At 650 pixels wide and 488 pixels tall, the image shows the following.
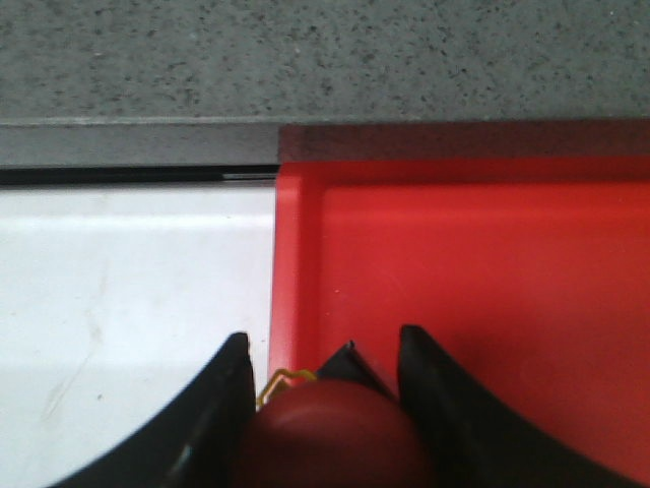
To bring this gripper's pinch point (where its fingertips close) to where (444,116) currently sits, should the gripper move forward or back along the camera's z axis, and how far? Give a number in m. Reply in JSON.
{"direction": "forward", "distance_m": 0.088}

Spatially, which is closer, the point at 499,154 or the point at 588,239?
the point at 499,154

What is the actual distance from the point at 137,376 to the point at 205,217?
95 millimetres

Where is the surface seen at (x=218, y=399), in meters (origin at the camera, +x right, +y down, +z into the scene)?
(-0.017, 0.028, 0.083)

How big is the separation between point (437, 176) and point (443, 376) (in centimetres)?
20.4

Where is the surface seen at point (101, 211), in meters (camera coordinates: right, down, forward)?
(-0.131, -0.012, 0.299)

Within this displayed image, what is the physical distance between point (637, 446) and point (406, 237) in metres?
0.155

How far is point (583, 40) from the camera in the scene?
213 millimetres

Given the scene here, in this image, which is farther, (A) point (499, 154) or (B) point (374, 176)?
(B) point (374, 176)

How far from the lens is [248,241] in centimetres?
29.0

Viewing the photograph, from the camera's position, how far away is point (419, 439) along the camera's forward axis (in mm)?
90

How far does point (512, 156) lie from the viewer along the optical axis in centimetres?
23.8

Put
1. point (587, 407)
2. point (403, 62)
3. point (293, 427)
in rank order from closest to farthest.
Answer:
point (293, 427) < point (403, 62) < point (587, 407)

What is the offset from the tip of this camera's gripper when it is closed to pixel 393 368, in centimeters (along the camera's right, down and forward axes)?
(3.5, 4.0, 14.9)

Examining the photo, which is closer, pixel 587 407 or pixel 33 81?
pixel 33 81

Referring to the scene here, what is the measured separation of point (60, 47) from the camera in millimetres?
220

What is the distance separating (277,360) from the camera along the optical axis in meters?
0.240

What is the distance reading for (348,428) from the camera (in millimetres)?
85

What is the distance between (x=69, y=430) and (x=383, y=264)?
187 millimetres

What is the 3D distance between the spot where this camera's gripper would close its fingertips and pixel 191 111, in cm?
13.6

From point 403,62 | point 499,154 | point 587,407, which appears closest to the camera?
point 403,62

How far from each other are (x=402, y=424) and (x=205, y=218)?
0.228 m

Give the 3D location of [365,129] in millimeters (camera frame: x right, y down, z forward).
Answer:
(18, -43, 211)

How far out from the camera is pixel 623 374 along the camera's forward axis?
0.862ft

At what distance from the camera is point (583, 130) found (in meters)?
0.212

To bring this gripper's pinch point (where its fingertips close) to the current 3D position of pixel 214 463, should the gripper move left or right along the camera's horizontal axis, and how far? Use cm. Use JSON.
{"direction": "left", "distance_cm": 1.9}

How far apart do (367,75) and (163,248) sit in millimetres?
156
